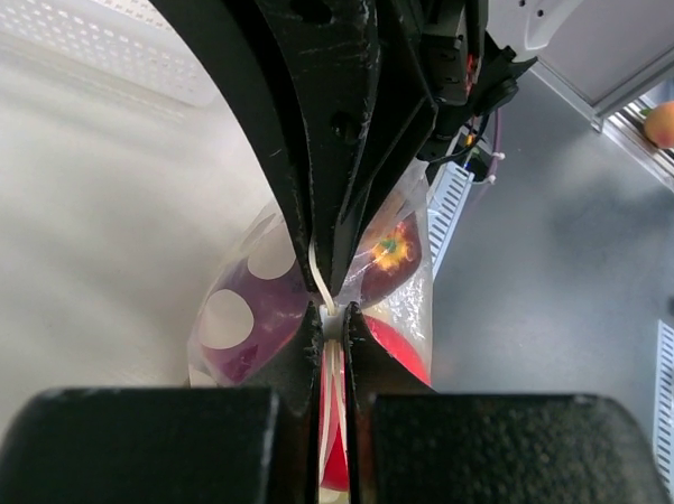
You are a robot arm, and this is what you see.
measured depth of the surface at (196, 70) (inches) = 13.7
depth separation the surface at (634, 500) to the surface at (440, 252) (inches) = 17.7
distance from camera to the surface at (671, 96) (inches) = 34.8
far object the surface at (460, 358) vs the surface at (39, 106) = surface at (460, 358)
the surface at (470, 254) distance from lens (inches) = 19.6
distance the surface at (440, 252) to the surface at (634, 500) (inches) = 18.1
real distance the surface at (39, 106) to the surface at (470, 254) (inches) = 17.2
